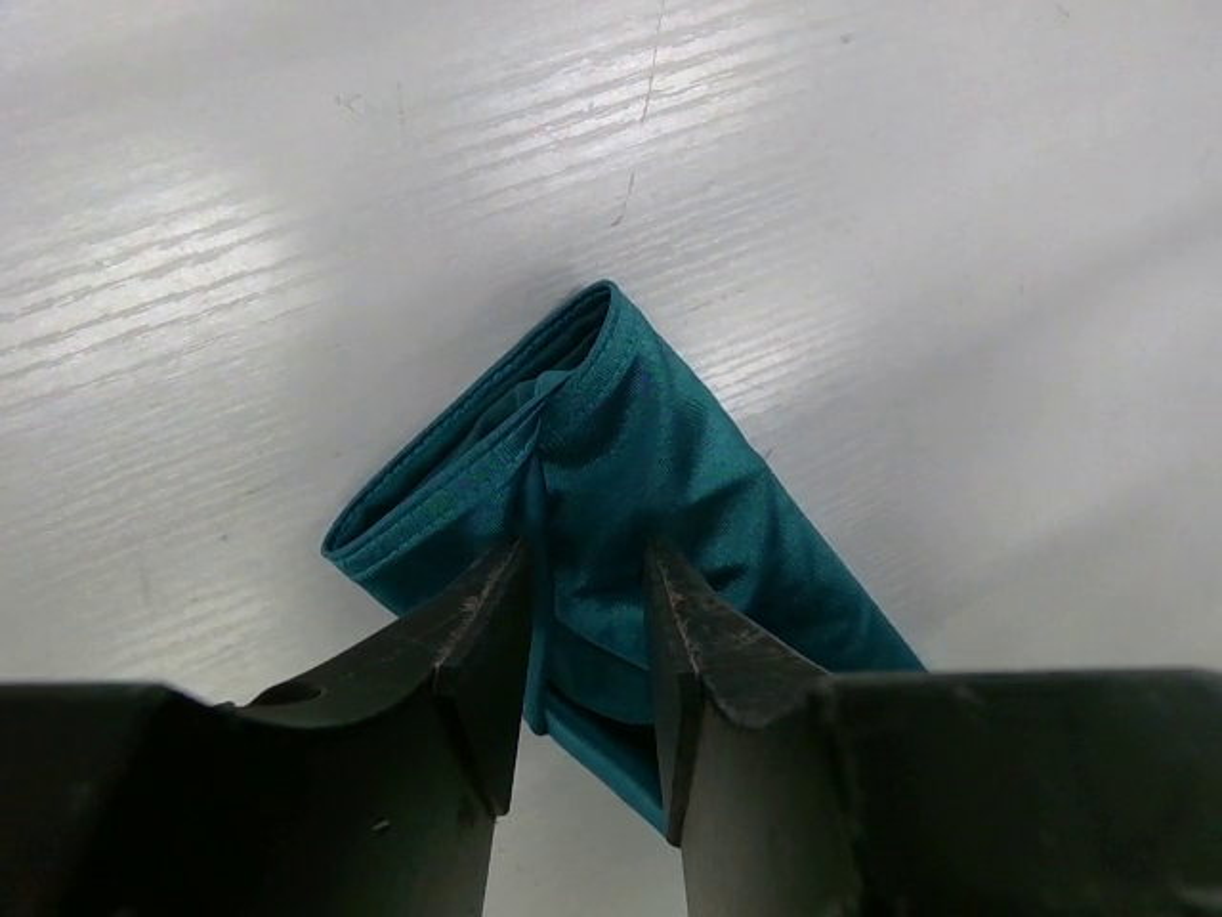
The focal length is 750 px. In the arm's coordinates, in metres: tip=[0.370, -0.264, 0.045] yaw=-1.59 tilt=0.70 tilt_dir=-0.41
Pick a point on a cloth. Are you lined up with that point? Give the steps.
Cloth: at (587, 447)
Where the gripper would land if it went straight down: (570, 529)
Offset right in the image ≈ 0.003 m
Offset up in the image ≈ 0.018 m
Image right, in the arm's axes = (cos(yaw), sin(yaw)) = (cos(-1.59), sin(-1.59)) = (-0.019, -1.000)
Image up, in the arm's axes = (-sin(yaw), cos(yaw)) = (1.000, -0.019)
Move = offset right · image right + offset up · image up = 0.003 · (-0.019, -1.000) + 0.018 · (1.000, -0.019) = (0.018, -0.003) m
Goal = tip + move = (0.370, -0.264) + (0.018, -0.003) = (0.388, -0.267) m
Length of the move = √(0.018² + (-0.003)²) = 0.018 m
Lined up (within 0.02 m)? 0.018 < 0.02, so yes
